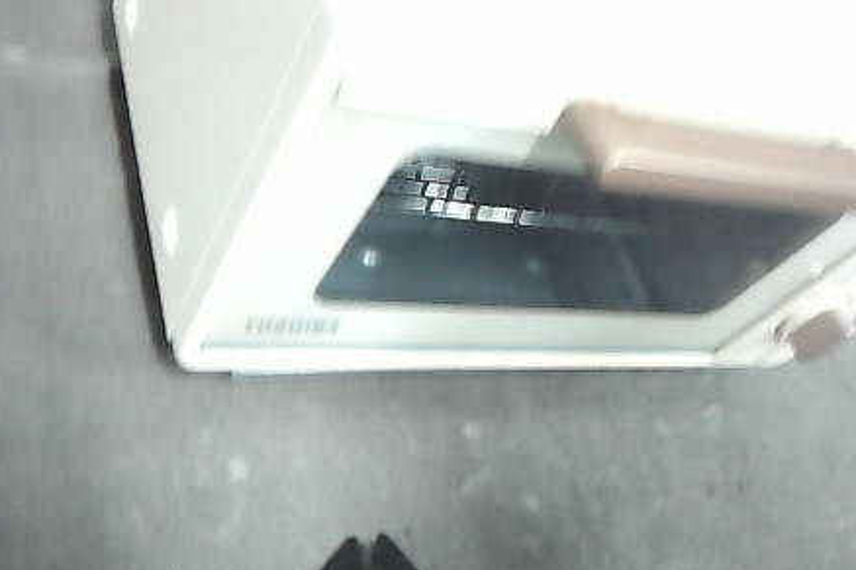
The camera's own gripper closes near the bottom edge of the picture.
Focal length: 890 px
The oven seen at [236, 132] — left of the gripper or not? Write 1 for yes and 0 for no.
1
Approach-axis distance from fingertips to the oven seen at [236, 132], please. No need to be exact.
0.19 m
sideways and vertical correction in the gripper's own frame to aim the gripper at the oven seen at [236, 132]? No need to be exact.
left: 0.04 m, up: 0.04 m
